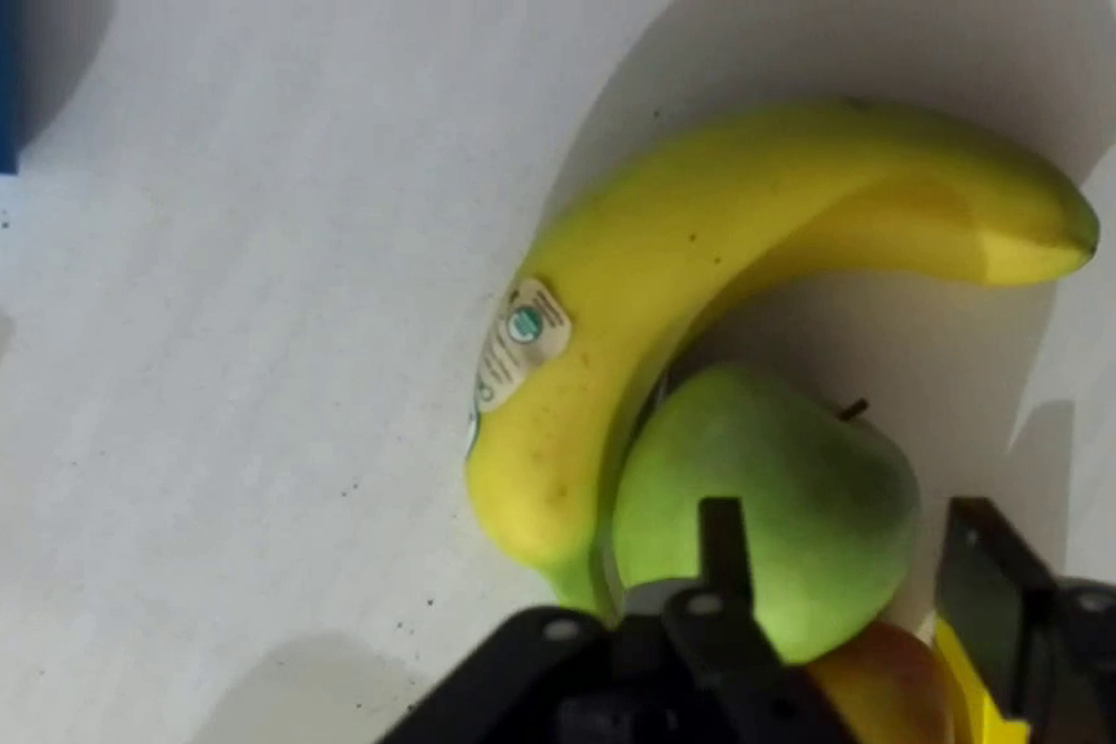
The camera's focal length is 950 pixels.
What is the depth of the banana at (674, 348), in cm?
22.8
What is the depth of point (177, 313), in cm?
21.7
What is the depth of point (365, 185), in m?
0.220
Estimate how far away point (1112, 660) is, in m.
0.110
